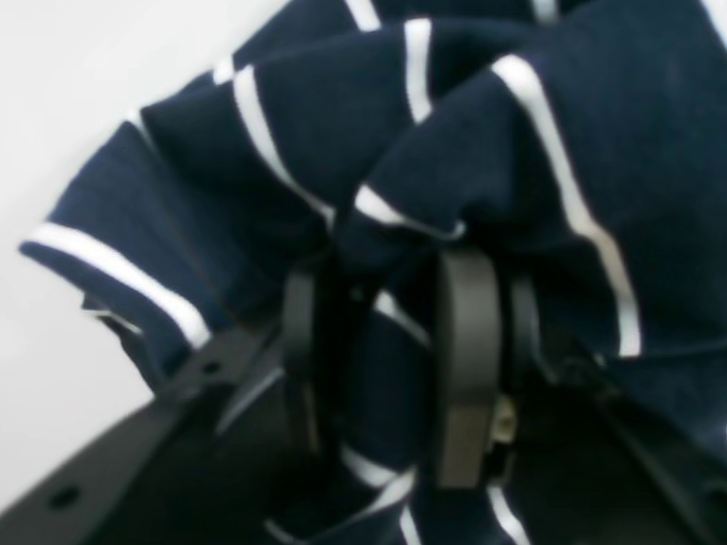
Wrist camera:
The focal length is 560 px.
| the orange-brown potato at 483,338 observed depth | can't see any orange-brown potato |
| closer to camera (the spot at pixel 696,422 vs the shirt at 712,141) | the shirt at 712,141 |
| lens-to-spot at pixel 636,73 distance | 8.6 cm |
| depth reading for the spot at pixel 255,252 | 11.1 cm |
